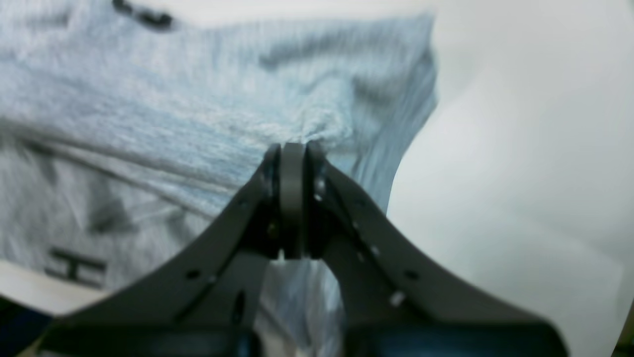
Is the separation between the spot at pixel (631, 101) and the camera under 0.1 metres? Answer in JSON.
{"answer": false}
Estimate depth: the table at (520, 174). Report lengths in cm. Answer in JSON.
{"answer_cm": 22.2}
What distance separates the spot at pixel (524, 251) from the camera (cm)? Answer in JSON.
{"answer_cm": 22.5}
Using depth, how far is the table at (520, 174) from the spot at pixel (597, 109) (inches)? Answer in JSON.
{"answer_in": 3.8}
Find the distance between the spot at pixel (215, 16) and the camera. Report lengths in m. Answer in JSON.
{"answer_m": 0.176}
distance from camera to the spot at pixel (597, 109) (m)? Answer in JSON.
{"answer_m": 0.232}
